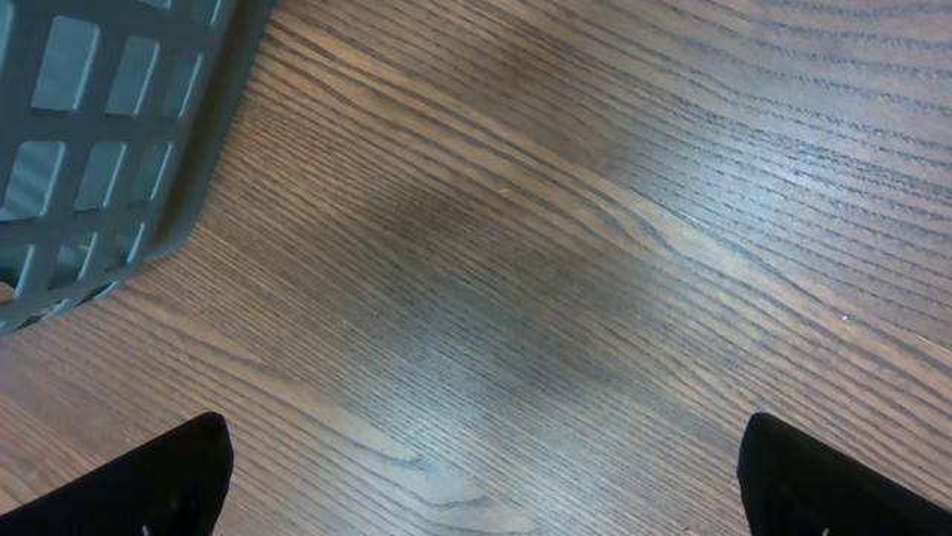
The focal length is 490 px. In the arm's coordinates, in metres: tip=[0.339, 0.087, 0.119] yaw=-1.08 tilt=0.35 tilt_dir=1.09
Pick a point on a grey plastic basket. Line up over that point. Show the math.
Grey plastic basket: at (124, 213)
Going straight down, the gripper lands at: (533, 297)
Offset right in the picture ≈ -0.156 m
Offset up in the picture ≈ 0.037 m
Picture right, in the arm's axes = (cos(yaw), sin(yaw)) = (cos(-1.08), sin(-1.08)) = (0.471, -0.882)
Picture up, in the arm's axes = (-sin(yaw), cos(yaw)) = (0.882, 0.471)
Move = offset right × picture right + offset up × picture up = -0.156 × (0.471, -0.882) + 0.037 × (0.882, 0.471) = (-0.041, 0.155) m
Target = tip + move = (0.339, 0.087) + (-0.041, 0.155) = (0.298, 0.242) m
Distance to move = √((-0.041)² + 0.155²) = 0.160 m
Lined up before moving (within 0.02 m)? 0.160 ≥ 0.02, so no
